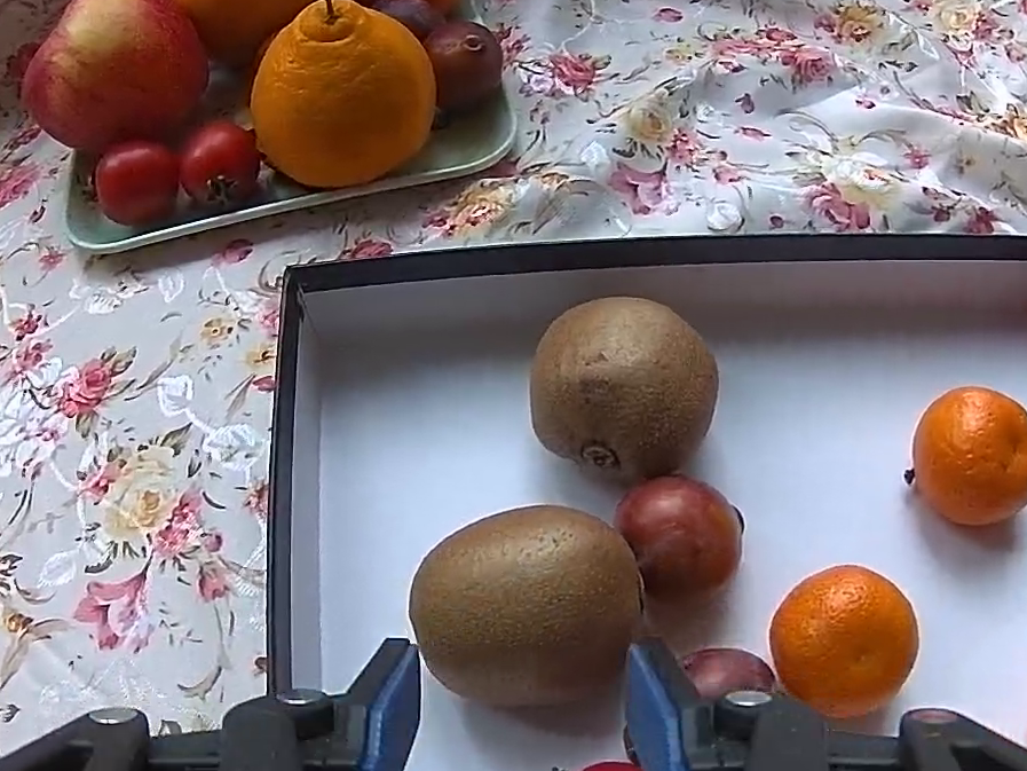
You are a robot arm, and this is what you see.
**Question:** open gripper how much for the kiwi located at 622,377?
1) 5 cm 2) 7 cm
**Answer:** 1

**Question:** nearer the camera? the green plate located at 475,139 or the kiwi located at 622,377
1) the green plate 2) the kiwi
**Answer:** 2

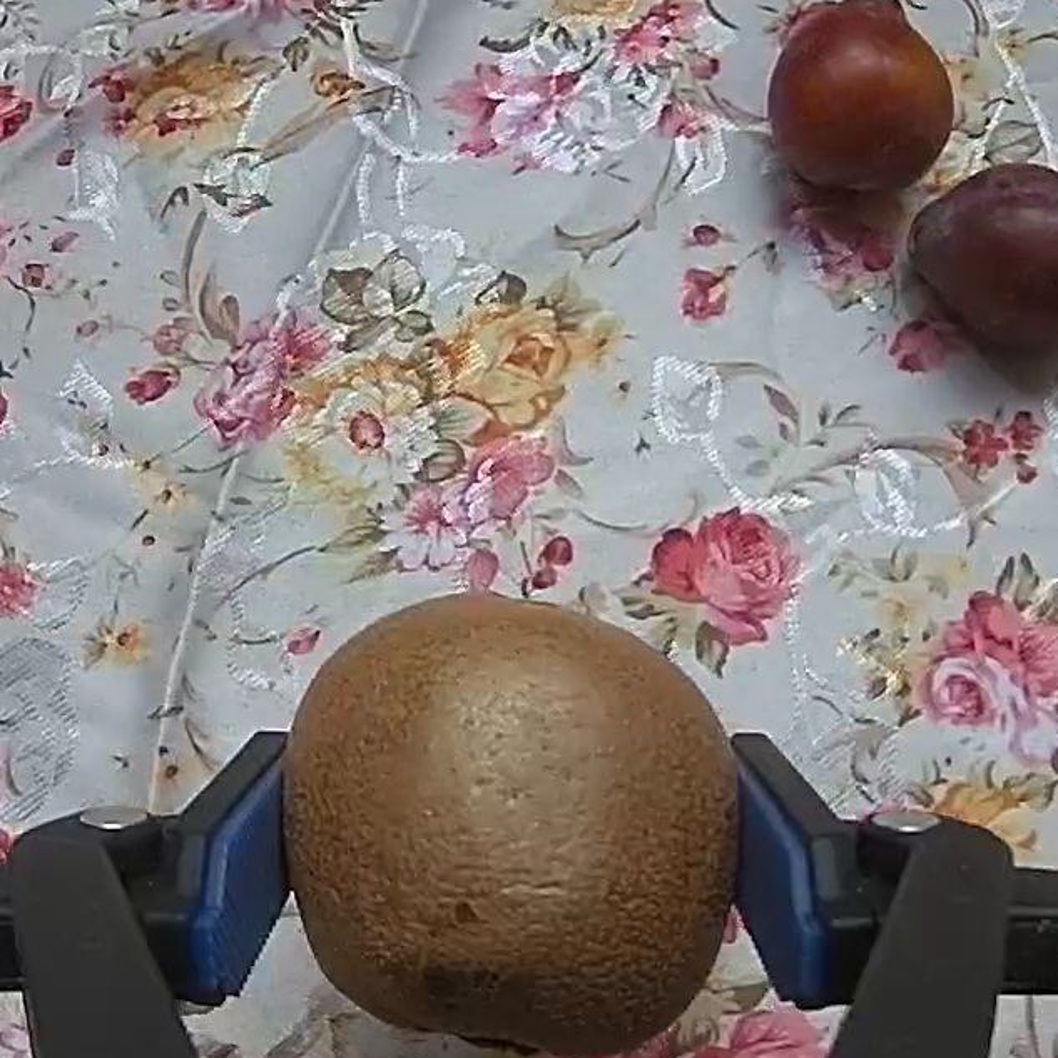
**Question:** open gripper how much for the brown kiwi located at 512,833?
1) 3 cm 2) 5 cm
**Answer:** 2

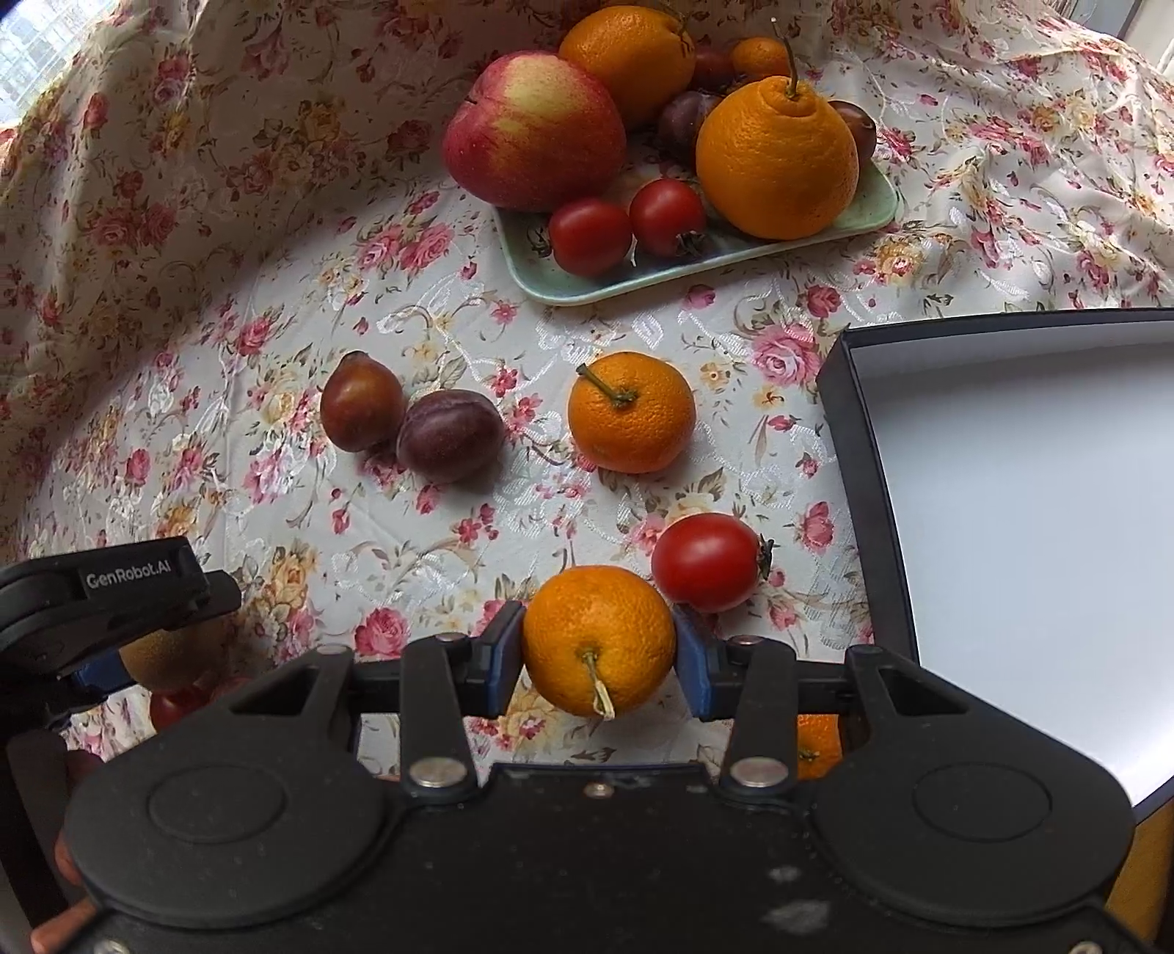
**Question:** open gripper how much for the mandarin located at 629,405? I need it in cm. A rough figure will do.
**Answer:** 4 cm

